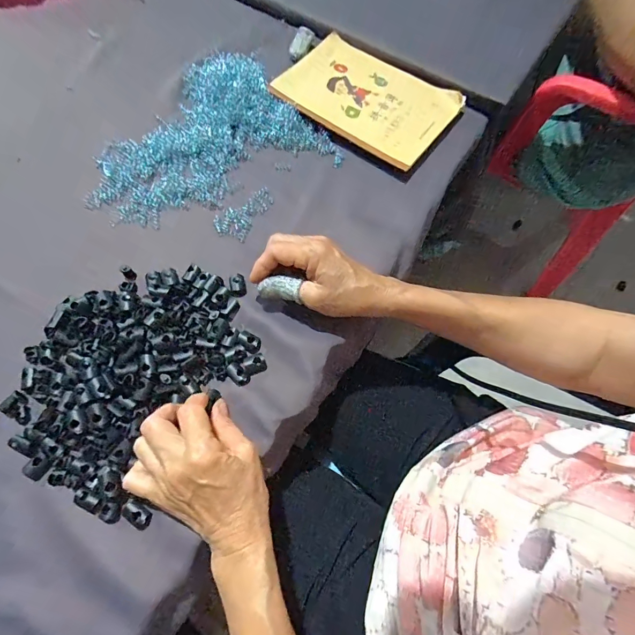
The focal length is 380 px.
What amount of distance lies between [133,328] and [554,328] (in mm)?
387

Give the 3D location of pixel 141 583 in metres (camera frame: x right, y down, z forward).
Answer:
(-0.138, 0.208, 0.288)

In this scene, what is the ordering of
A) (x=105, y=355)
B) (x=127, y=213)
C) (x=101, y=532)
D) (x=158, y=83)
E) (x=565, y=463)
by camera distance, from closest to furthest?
(x=565, y=463) → (x=101, y=532) → (x=105, y=355) → (x=127, y=213) → (x=158, y=83)

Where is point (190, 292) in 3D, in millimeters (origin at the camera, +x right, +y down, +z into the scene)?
(-127, -24, 376)

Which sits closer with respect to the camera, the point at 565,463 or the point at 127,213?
the point at 565,463

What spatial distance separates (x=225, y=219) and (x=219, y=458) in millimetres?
258

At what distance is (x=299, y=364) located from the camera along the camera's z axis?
36.1 cm

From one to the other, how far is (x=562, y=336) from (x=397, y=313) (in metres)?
0.147

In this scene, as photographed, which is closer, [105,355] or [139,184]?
[105,355]

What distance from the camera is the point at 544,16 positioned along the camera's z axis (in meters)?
0.651

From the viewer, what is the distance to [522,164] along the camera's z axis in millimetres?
682

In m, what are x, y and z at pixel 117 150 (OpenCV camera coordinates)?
(-0.237, -0.197, 0.453)

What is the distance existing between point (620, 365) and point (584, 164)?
46.3 centimetres

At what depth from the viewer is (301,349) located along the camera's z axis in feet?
1.199

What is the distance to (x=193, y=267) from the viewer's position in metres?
0.388

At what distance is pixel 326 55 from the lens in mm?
513

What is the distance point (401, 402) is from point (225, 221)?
29.1 centimetres

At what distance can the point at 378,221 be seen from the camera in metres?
0.439

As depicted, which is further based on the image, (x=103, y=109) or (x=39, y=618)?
(x=103, y=109)

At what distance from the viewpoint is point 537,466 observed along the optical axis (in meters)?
0.280

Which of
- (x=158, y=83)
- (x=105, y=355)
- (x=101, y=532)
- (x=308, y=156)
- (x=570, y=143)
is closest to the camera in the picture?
(x=101, y=532)

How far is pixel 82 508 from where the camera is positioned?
301mm

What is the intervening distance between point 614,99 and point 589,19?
0.427 feet
